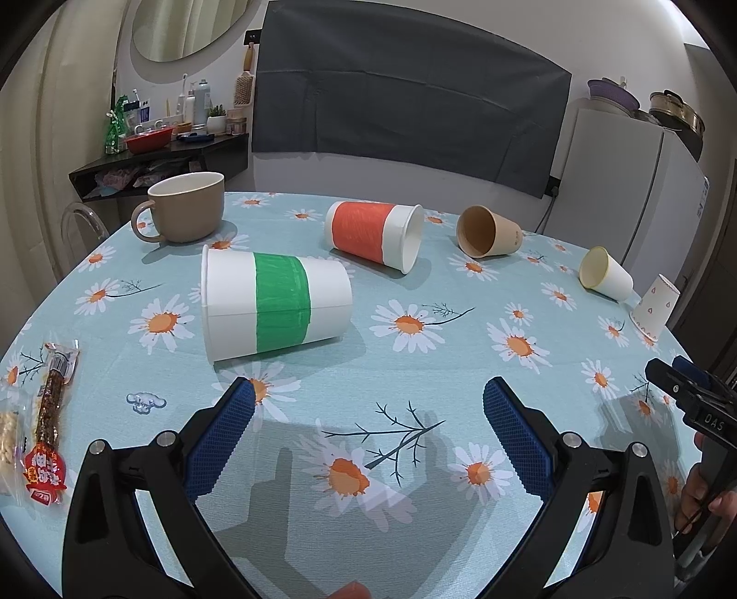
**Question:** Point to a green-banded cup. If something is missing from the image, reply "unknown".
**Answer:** (274, 307)

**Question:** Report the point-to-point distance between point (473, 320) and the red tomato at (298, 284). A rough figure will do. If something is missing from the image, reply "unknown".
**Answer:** unknown

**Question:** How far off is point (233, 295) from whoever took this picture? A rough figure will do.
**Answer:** 5 in

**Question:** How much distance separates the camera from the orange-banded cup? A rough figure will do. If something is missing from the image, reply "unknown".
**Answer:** 10 in

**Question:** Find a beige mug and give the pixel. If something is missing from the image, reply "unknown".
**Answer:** (187, 208)

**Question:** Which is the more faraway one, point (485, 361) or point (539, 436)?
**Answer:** Point (485, 361)

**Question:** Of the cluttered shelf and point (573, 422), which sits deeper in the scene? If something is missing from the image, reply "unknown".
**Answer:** The cluttered shelf

